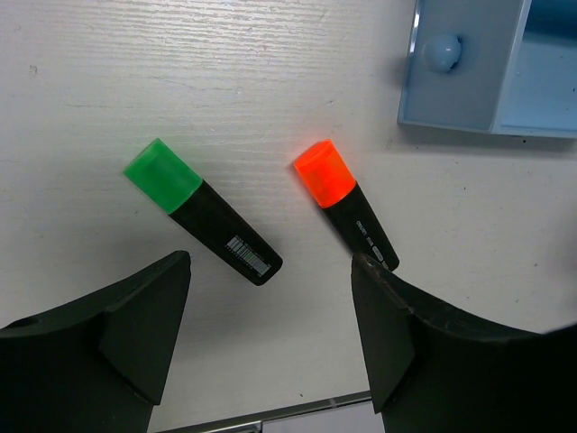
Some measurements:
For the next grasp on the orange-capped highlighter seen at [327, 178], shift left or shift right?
right
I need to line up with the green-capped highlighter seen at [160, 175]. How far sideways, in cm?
left by 5.7 centimeters
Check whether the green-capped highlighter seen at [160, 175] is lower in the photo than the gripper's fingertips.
no
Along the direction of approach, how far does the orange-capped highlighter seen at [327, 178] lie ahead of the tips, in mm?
67 millimeters
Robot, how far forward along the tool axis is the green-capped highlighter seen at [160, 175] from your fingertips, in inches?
2.0 inches
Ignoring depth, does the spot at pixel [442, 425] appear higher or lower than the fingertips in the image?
lower
